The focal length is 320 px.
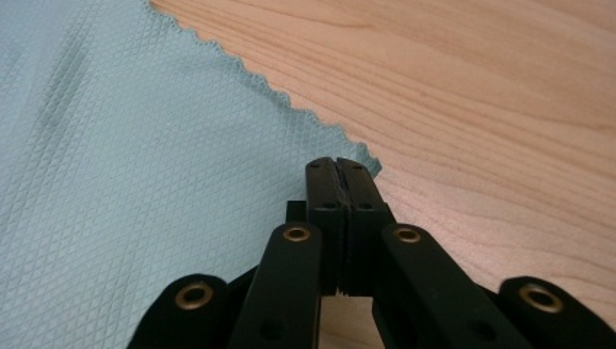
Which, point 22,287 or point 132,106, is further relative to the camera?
point 132,106

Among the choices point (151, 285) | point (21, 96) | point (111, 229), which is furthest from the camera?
point (21, 96)

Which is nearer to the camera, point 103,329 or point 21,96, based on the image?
point 103,329

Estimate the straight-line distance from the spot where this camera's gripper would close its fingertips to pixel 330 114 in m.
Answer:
0.035

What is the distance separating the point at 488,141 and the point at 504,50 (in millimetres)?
51

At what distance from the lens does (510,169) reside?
0.121 metres

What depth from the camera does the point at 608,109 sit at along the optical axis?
0.431ft

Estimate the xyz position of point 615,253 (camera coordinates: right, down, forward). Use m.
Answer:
(0.106, 0.027, 0.109)

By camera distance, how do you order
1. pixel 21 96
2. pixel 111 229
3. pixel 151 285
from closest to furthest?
pixel 151 285
pixel 111 229
pixel 21 96

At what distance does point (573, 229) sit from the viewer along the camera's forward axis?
4.41 inches

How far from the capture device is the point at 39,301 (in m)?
0.101

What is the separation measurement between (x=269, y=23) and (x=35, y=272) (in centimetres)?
13.4

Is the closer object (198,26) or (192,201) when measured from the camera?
(192,201)

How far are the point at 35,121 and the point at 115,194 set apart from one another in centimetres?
5.0

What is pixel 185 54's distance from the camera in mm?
140

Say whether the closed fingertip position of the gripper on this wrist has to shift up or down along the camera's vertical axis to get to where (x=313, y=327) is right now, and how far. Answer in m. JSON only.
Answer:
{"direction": "down", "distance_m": 0.017}

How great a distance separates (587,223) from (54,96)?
0.214 metres

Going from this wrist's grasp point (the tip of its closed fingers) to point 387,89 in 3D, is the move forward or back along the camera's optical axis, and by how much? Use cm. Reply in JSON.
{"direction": "forward", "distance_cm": 2.2}

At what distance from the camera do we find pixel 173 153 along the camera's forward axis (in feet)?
0.400

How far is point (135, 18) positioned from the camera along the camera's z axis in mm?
149

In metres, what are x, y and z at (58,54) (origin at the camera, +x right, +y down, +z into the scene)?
(-0.111, -0.053, 0.140)

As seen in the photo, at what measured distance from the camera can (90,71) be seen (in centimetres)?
13.7

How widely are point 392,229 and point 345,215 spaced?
0.039 feet

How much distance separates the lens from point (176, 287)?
61 mm

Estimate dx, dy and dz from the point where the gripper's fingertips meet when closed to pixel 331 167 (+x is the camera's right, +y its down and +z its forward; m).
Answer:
(-0.001, -0.008, -0.016)

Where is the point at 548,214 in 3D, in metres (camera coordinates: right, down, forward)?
(0.088, 0.015, 0.114)

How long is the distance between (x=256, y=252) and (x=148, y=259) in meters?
0.031
